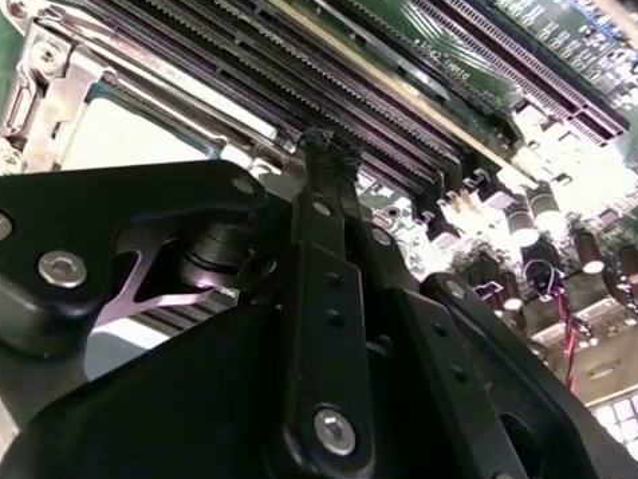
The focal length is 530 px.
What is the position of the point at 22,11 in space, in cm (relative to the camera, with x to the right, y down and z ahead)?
(-8.0, -6.2, 13.4)

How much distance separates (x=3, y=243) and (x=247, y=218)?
0.048 meters

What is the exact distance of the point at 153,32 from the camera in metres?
0.134

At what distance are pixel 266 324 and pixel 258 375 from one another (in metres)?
0.011

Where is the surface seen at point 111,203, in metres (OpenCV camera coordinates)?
(-0.035, -0.006, 0.086)

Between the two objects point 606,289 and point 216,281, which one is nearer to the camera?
point 216,281

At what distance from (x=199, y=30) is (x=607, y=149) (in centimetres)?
11.8

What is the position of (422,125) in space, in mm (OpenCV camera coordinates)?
(29, -32, 148)

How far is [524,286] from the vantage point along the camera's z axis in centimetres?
19.3

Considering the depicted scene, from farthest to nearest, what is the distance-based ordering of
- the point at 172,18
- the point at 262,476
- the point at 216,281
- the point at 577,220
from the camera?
the point at 577,220 > the point at 172,18 > the point at 216,281 > the point at 262,476

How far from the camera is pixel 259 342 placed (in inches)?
3.17

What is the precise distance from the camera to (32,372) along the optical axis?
0.068 metres

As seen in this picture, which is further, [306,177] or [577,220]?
[577,220]

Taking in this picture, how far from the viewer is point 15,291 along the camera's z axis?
0.065m

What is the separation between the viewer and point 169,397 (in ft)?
0.214

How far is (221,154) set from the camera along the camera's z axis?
0.156 metres

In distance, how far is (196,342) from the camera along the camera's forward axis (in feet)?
0.245

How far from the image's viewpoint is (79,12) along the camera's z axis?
5.18 inches

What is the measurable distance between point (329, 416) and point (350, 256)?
54mm

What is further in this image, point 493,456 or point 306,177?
point 306,177

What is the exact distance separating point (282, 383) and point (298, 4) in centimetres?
9.3

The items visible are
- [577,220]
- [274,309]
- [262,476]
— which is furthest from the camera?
[577,220]

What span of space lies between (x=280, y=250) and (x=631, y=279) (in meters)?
0.129
